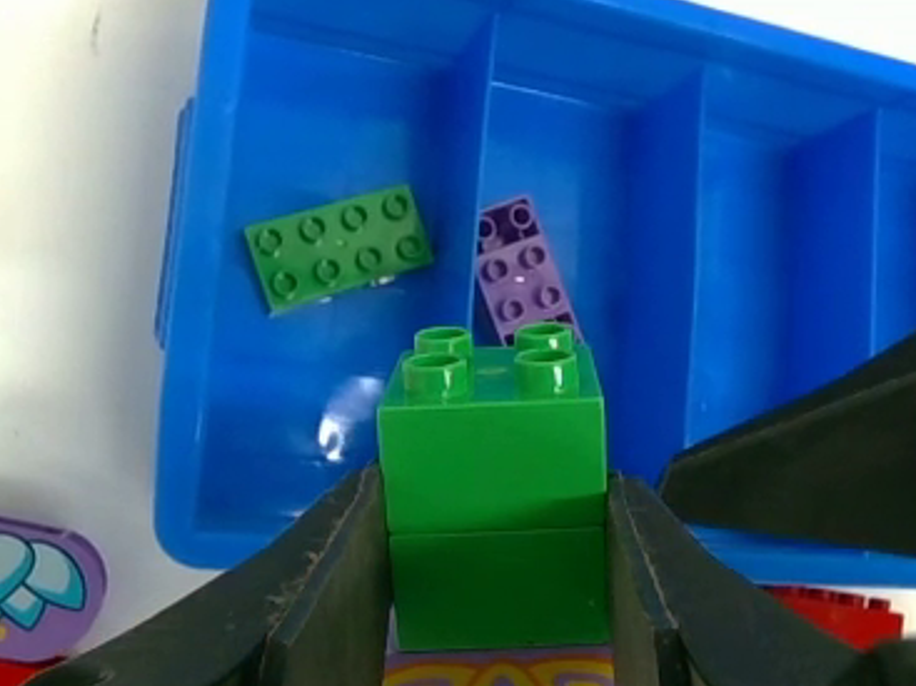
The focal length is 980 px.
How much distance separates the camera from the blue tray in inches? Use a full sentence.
The blue tray appears at a camera distance of 11 inches.
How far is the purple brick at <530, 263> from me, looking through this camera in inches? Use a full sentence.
From the lens, the purple brick at <530, 263> is about 14 inches away.
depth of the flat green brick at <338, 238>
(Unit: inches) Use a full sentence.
Seen from the camera, the flat green brick at <338, 238> lies at a depth of 14 inches.
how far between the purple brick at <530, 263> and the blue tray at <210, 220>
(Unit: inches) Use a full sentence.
As the crow flies, the purple brick at <530, 263> to the blue tray is 5 inches.
